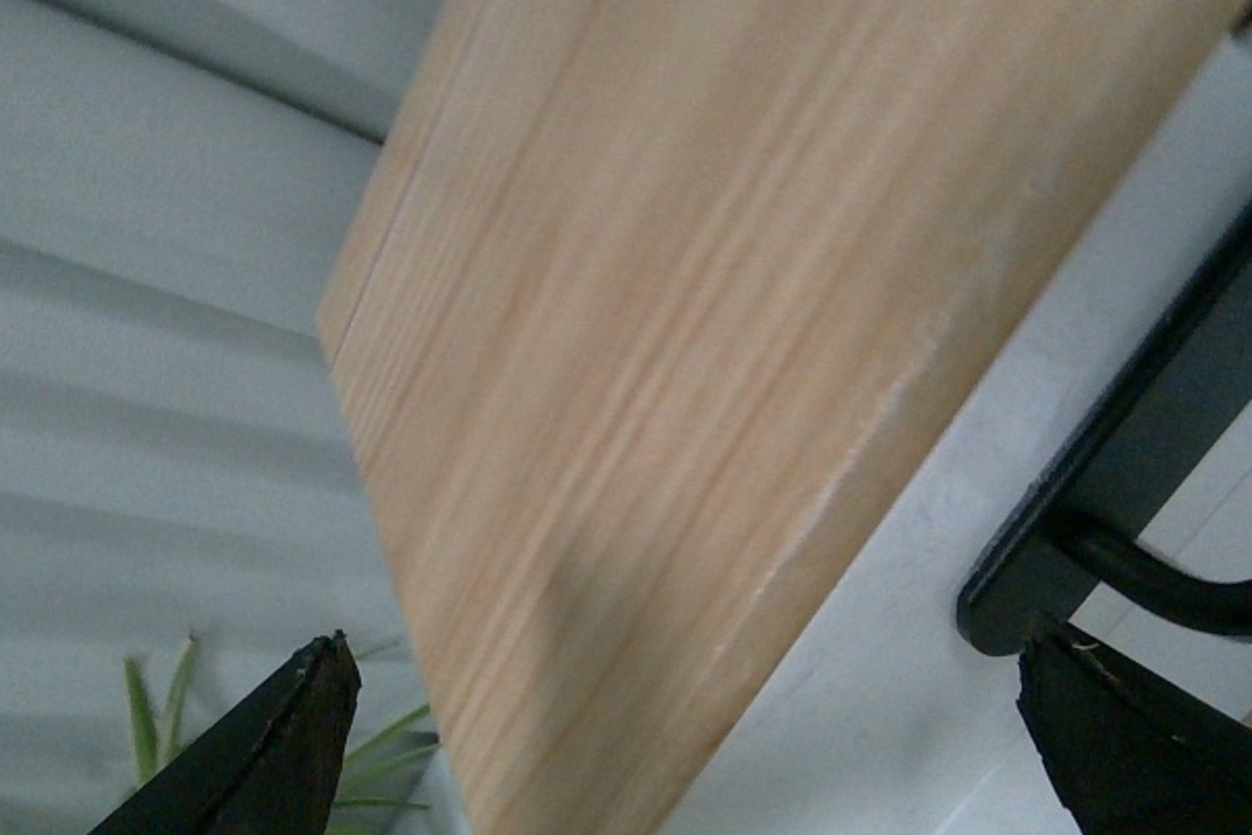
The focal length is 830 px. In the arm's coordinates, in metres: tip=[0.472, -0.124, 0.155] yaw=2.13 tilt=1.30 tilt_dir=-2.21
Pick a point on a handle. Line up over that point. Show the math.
Handle: at (1151, 458)
Going straight down, the gripper lands at: (768, 658)
Error right in the image: about 0.042 m
Error up in the image: about 0.028 m
Image right, in the arm's axes = (cos(yaw), sin(yaw)) = (cos(2.13), sin(2.13)) = (-0.531, 0.848)
Image up, in the arm's axes = (-sin(yaw), cos(yaw)) = (-0.848, -0.531)
Move = error right * image right + error up * image up = 0.042 * (-0.531, 0.848) + 0.028 * (-0.848, -0.531) = (-0.046, 0.021) m
Goal = tip + move = (0.472, -0.124) + (-0.046, 0.021) = (0.426, -0.103) m
Distance to move = sqrt((-0.046)^2 + 0.021^2) = 0.051 m
Already lined up (within 0.02 m)? 0.051 >= 0.02, so no
